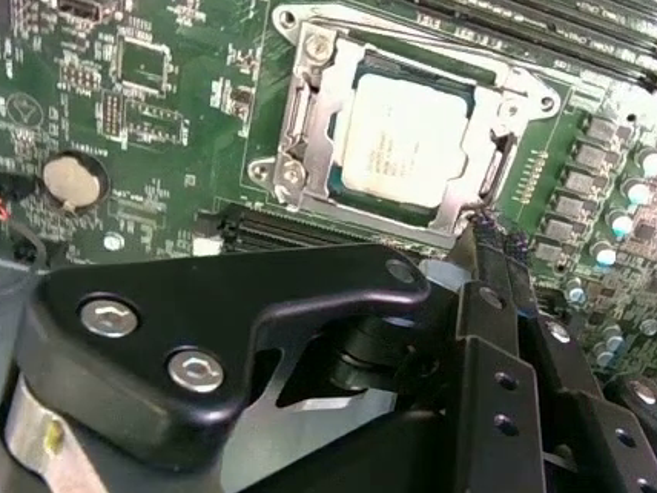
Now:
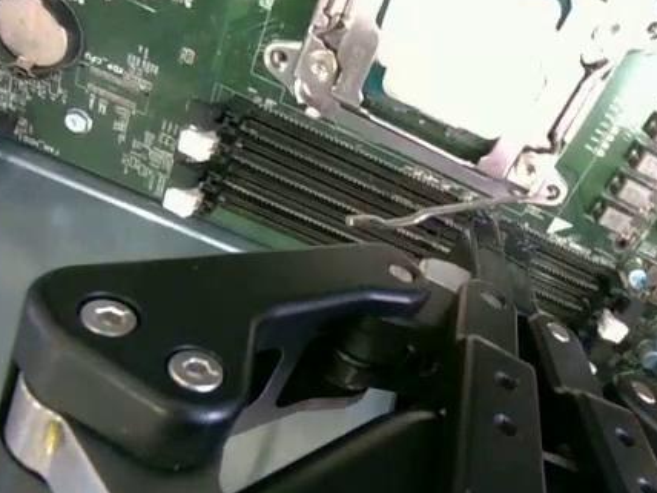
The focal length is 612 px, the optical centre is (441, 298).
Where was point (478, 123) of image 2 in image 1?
[421, 196]
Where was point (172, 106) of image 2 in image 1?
[184, 218]
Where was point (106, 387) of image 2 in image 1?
on the gripper
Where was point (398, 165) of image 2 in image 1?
[367, 235]
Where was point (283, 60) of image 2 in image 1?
[263, 171]
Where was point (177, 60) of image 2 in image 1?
[183, 184]
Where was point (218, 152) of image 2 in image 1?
[224, 250]
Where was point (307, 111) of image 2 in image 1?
[288, 207]
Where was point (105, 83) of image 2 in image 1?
[130, 210]
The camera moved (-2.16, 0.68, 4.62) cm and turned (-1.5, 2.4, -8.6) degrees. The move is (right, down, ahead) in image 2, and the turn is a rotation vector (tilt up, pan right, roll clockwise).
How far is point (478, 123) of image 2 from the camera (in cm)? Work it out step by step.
Match in image 1: (421, 196)
Lens distortion: small
Corrected for the turn = (421, 196) rotated by (1.5, -2.4, 8.6) degrees = (412, 176)
Shift in x = 412 − 478 = -66 px
Pixels from centre = 412 − 441 = -29 px
Depth = (focal length × move right − pixels from centre × move ahead) / shift = (612 × (-2.16) − (-29) × 4.62) / (-66) = (-1321.92 − (-133.98)) / (-66) = -1187.94 / (-66) = 18.0 cm
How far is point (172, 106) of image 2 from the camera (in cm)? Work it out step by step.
Match in image 1: (184, 218)
Lens distortion: small
Corrected for the turn = (184, 218) rotated by (1.5, -2.4, 8.6) degrees = (169, 160)
Shift in y = 160 − 106 = 54 px
Pixels from centre = 160 − 298 = -138 px
Depth = (focal length × move down − pixels from centre × move ahead) / shift = (612 × 0.68 − (-138) × 4.62) / 54 = (416.16 − (-637.56)) / 54 = 1053.72 / 54 = 19.5 cm
